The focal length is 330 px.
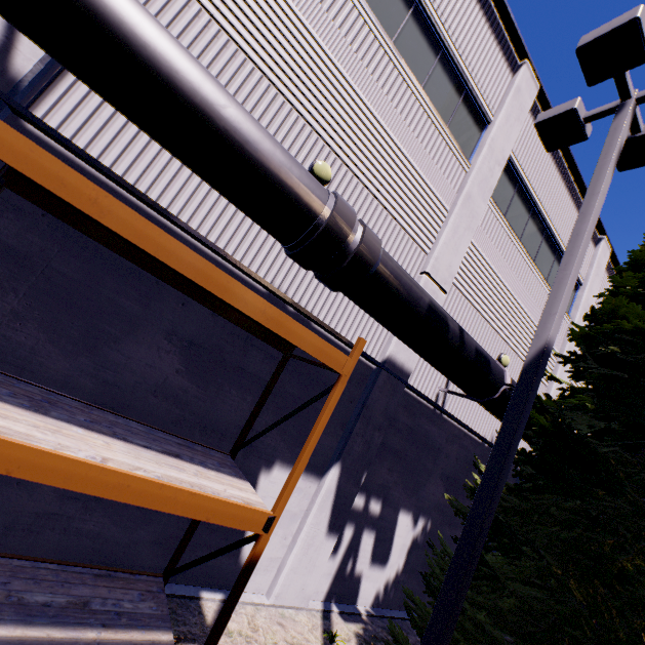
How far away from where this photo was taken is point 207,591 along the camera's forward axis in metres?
5.66

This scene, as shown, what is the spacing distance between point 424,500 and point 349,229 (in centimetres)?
765

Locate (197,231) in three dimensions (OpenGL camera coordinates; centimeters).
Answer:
(-198, 145, -520)

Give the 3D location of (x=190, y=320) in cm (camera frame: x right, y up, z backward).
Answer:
(-211, 3, -524)

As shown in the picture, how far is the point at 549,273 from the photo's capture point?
11749mm

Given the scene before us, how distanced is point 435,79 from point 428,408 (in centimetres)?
818

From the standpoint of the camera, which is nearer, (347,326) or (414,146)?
(347,326)

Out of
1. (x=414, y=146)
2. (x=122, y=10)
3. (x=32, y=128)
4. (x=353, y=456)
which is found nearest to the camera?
(x=122, y=10)

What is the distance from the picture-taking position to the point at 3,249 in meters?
4.01

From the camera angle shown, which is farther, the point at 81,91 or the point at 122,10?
the point at 81,91

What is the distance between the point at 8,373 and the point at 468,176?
32.7ft

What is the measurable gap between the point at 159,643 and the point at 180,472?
224 cm

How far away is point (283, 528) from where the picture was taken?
254 inches

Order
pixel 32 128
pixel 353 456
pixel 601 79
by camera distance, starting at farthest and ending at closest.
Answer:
pixel 353 456 > pixel 601 79 > pixel 32 128

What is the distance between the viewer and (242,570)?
4008mm

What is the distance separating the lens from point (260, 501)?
14.2 ft

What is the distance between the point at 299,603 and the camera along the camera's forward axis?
655 centimetres

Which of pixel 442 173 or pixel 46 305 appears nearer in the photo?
pixel 46 305

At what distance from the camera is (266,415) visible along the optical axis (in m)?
6.08

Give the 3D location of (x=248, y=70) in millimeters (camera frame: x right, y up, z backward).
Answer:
(-1224, 4189, -5441)

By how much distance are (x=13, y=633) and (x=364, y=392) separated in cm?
588

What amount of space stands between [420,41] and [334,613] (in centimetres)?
1297

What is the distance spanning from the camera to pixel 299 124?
601 centimetres
